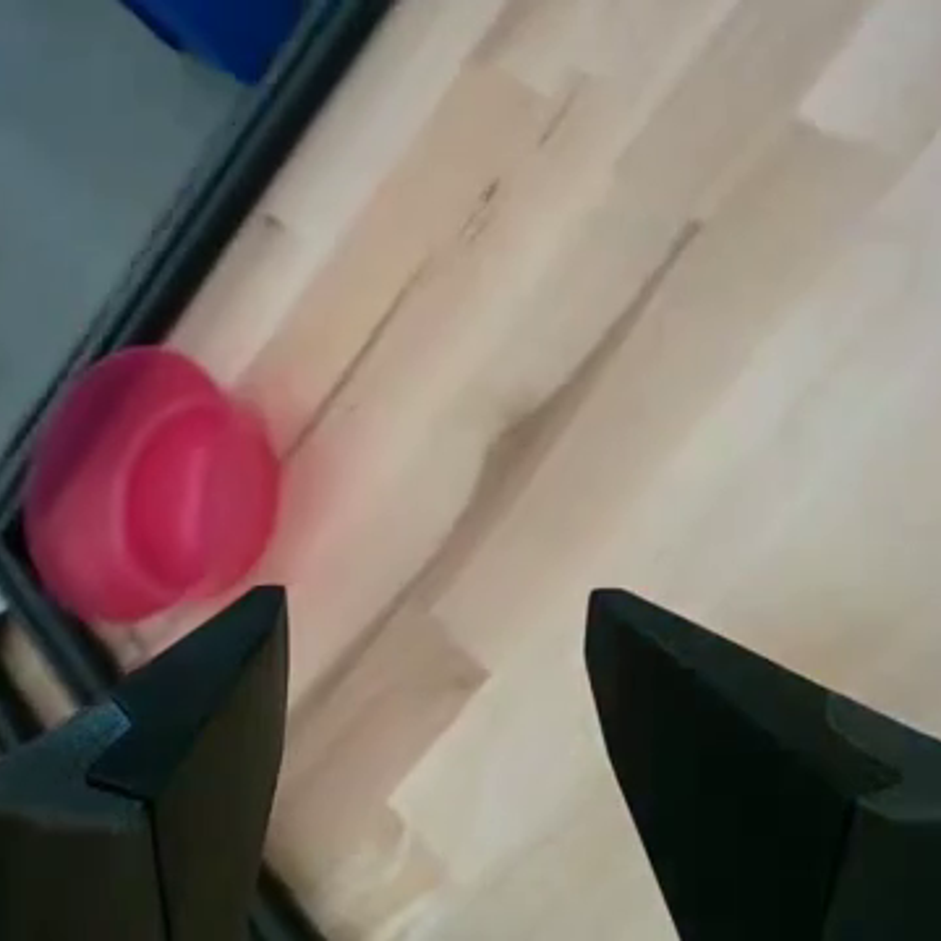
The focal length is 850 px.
**Question:** Tool tip moves 7 inches along its heading. Still short of the magenta bowl at [152, 490] afterwards?
**Answer:** Yes

**Question:** Can you confirm the magenta bowl at [152, 490] lies to the right of the end effector?
**Answer:** No

